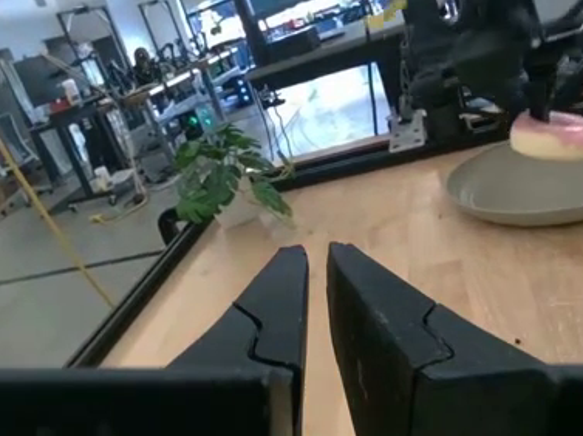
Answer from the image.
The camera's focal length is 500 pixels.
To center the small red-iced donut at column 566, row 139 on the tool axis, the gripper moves 24.8 cm to the right and 6.6 cm down.
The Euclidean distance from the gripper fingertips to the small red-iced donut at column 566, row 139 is 40.4 cm.
